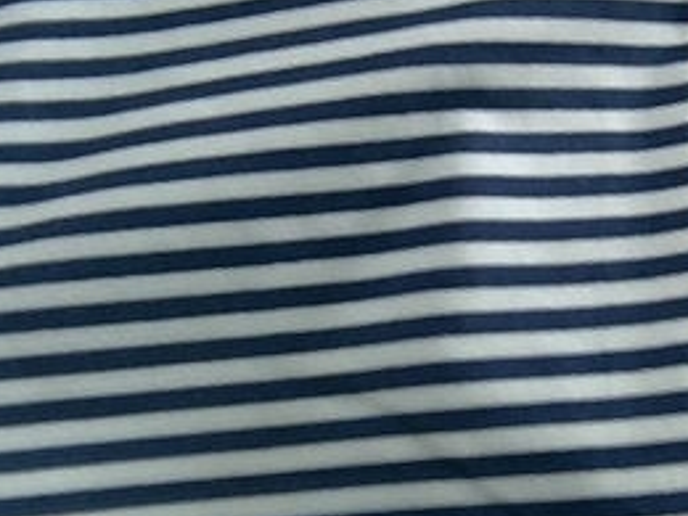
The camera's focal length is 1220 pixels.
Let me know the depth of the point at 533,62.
0.175 m.

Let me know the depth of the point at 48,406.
0.185 m.

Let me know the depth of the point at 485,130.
0.174 m.

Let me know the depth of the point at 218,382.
0.179 m.

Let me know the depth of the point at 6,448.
0.184 m.

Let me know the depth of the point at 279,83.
0.187 m.

